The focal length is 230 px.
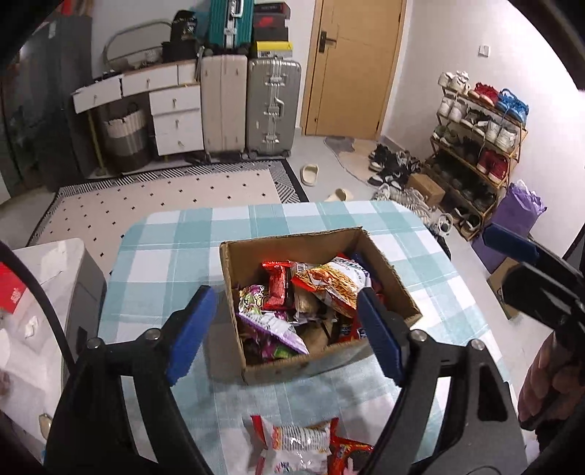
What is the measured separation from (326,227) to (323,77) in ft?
6.50

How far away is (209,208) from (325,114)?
2041 mm

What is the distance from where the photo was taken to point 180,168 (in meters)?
1.46

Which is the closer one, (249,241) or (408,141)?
(249,241)

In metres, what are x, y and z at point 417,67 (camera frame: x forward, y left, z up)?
(1.560, -1.386, 1.714)

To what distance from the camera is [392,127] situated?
7.250 ft

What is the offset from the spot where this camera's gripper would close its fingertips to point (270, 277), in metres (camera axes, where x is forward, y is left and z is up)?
(0.163, 0.019, -0.026)

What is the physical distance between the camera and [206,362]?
24.9 centimetres

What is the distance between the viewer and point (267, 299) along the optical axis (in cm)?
27.2

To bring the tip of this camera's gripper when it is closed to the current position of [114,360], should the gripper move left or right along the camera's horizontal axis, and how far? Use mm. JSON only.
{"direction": "left", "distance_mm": 62}

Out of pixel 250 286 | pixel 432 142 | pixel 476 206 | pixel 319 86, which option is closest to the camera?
pixel 250 286

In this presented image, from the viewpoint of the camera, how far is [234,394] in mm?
223

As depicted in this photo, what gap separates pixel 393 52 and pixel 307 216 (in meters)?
2.49

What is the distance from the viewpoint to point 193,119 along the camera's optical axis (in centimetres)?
131.2

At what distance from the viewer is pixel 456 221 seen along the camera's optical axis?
1.33 metres

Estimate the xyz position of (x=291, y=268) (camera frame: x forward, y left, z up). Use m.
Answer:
(0.282, -0.009, -0.046)

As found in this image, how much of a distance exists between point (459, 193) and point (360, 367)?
1.60 metres

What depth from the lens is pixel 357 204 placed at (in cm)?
53.6

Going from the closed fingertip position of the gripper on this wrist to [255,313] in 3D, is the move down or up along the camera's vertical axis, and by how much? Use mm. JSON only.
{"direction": "down", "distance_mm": 57}

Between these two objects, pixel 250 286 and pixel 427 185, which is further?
pixel 427 185

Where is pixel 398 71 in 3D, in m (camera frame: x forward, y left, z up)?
(1.798, -1.270, 1.792)

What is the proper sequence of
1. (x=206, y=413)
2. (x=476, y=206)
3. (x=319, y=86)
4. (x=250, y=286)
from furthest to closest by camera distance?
(x=319, y=86)
(x=476, y=206)
(x=250, y=286)
(x=206, y=413)

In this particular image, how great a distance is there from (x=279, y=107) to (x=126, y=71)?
114.6cm

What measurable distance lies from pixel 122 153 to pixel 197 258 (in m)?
1.52

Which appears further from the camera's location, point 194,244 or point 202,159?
point 202,159

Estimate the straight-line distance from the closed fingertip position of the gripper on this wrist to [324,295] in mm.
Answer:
130

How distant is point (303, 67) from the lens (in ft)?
5.47
